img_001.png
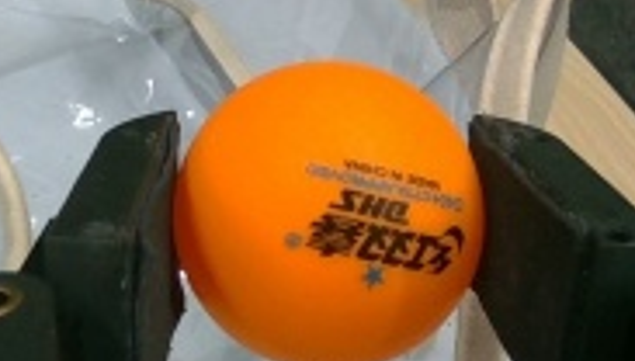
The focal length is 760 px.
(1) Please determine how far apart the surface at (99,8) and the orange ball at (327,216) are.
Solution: 34.0 cm
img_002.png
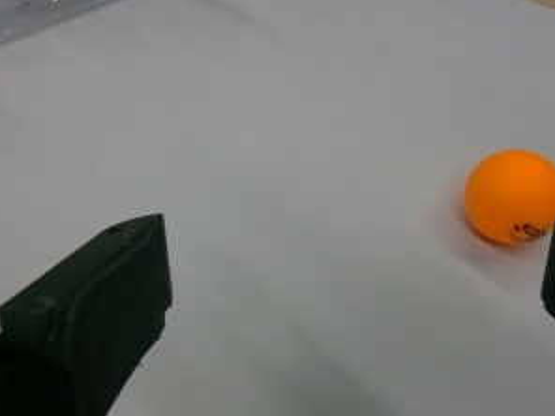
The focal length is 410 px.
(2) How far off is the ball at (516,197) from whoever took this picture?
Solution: 14.6 cm
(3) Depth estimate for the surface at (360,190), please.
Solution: 19.1 cm
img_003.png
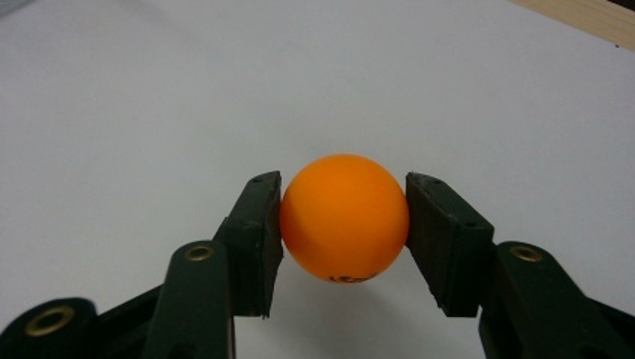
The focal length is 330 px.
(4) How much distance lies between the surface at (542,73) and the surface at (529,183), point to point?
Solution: 8.4 cm
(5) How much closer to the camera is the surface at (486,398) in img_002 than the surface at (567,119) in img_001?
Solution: 29.9 cm
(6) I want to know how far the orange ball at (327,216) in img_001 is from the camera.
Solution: 7.1 cm
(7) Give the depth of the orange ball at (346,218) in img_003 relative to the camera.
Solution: 8.3 cm
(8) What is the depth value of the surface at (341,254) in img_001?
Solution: 7.2 cm
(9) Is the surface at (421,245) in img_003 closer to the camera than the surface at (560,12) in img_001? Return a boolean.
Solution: true
